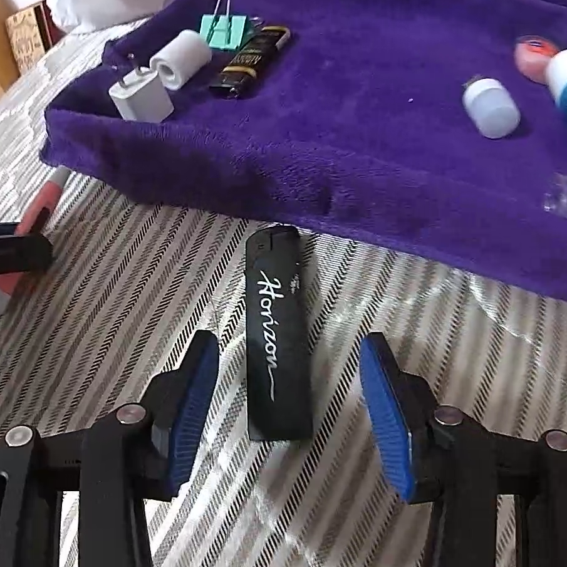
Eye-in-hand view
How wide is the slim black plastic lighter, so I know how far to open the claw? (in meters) 0.023 m or so.
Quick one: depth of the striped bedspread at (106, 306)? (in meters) Maybe 0.156 m.
